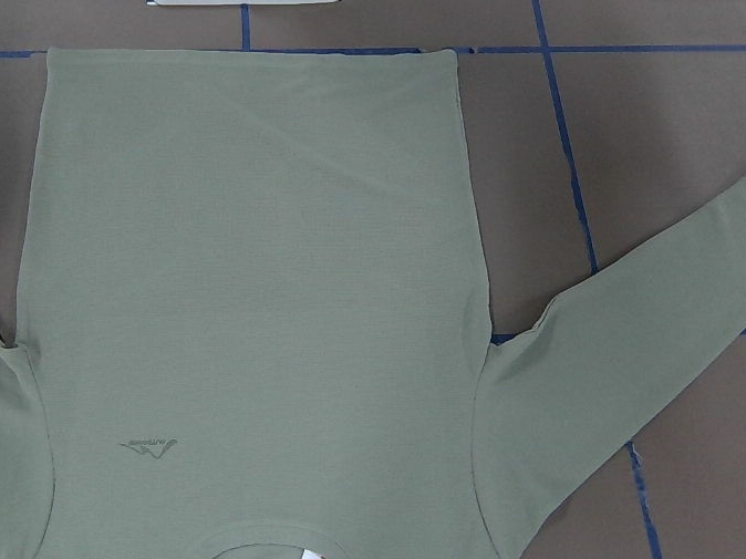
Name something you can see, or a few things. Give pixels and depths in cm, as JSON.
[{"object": "olive green long-sleeve shirt", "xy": [262, 381], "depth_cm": 81.0}]
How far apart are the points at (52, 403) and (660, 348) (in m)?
0.662
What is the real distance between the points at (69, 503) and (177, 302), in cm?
23.2
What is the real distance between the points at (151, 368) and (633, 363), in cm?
52.8
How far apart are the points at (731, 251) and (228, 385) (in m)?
0.610
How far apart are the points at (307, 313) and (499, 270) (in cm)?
23.0
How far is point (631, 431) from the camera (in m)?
0.809
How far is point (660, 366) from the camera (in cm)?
84.1
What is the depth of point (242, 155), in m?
0.928
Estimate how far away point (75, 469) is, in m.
0.766
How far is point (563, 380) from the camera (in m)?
0.832
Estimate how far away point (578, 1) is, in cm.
106.4
